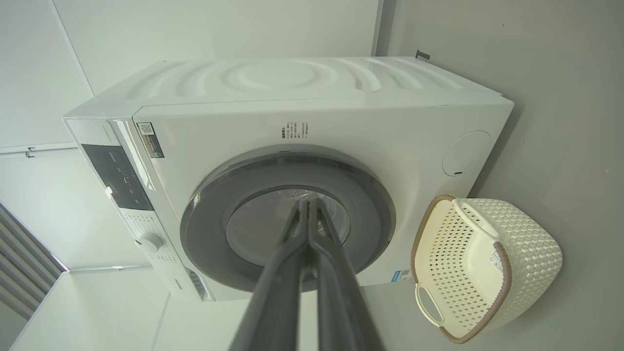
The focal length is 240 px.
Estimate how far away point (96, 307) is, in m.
1.197
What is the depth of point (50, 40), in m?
0.761
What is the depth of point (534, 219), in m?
0.386
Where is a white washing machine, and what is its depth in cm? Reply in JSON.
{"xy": [215, 140], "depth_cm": 36.2}
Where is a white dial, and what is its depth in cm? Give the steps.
Pixel: (148, 242)
Edge pixels: (140, 233), (157, 250)
Span in the image = sqrt((157 - 140)^2 + (250 - 233)^2) = 24 px
Actual span ≈ 4.7 cm
Distance from the camera = focal length * actual span / span in the image = 240 * 4.7 / 24 = 47.0 cm
